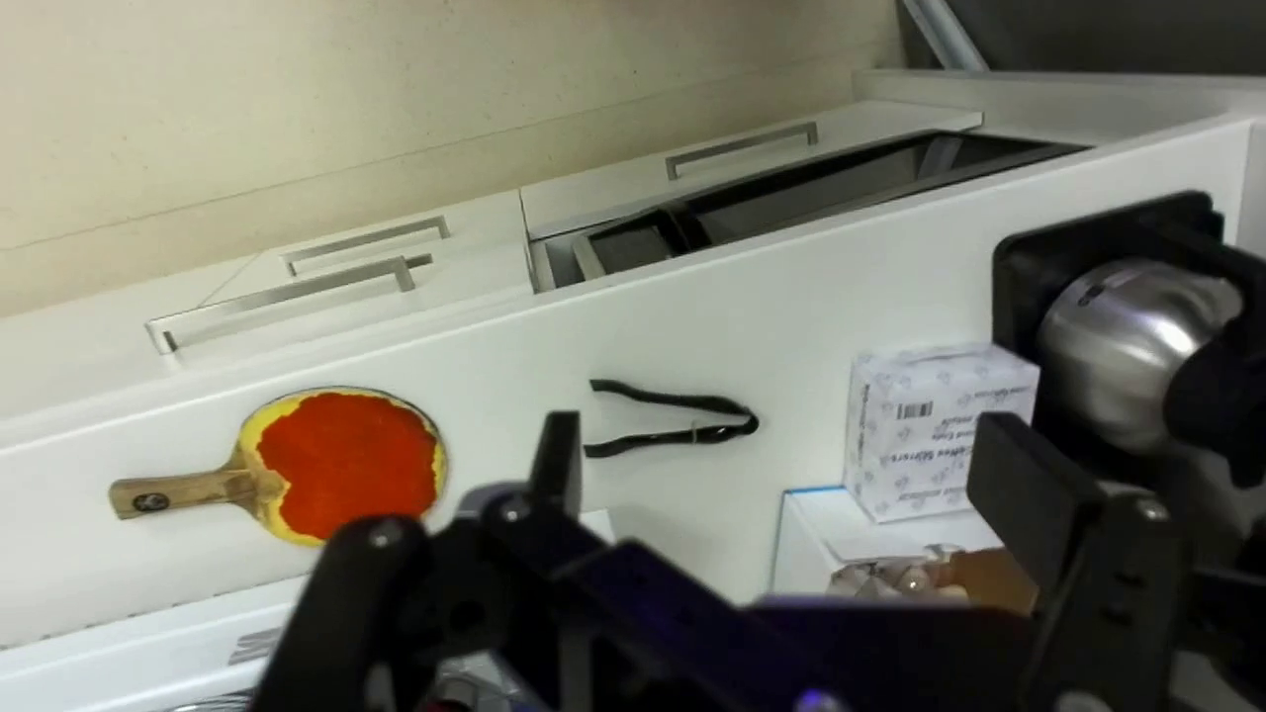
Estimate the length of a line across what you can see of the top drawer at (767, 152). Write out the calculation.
Actual size ≈ 73.4 cm
Endpoints: (524, 214), (946, 108)
Size in pixels = sqrt((946 - 524)^2 + (214 - 108)^2) = 435 px
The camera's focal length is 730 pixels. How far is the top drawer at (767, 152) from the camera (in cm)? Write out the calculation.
Depth = focal length * actual size / size in pixels = 730 * 73.4 / 435 = 123.2 cm
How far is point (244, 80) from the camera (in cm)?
130.5
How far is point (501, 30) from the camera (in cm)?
135.4
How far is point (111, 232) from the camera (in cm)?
136.4
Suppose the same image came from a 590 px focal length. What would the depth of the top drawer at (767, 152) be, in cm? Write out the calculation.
Depth = focal length * actual size / size in pixels = 590 * 73.4 / 435 = 99.6 cm
